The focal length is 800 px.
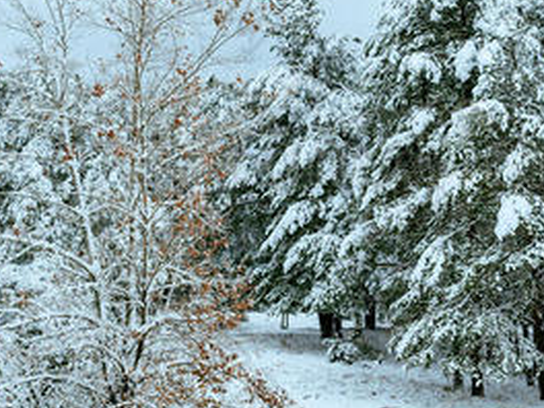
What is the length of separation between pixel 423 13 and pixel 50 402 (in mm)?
11764

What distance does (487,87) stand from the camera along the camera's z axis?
16524mm

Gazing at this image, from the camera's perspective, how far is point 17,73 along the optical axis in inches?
474

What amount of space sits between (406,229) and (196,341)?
9629mm

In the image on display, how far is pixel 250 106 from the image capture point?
25504mm

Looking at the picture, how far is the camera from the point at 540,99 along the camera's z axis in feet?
53.8

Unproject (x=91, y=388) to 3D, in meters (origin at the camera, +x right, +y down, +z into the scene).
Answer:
(-2.30, 2.37, 10.94)

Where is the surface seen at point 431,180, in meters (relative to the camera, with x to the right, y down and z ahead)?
(3.67, -0.54, 18.07)

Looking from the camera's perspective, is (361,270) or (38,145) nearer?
(361,270)

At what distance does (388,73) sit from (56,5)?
947cm

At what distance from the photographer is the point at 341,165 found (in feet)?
78.2

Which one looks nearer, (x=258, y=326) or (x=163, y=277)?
(x=163, y=277)

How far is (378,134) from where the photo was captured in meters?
20.3

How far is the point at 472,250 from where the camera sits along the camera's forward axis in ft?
55.5

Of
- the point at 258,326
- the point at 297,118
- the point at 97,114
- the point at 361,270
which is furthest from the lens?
the point at 258,326

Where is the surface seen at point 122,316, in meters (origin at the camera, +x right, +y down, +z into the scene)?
(-1.97, 1.49, 11.20)

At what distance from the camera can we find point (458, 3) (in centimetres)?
1801

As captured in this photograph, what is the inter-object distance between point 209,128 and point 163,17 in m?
1.73

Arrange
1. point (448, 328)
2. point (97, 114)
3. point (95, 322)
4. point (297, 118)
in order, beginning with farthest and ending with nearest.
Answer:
point (297, 118), point (448, 328), point (97, 114), point (95, 322)

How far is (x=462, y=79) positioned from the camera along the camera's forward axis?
667 inches

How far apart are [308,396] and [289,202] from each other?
8.23 m

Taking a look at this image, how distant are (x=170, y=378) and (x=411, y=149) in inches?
395

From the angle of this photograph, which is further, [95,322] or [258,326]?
[258,326]
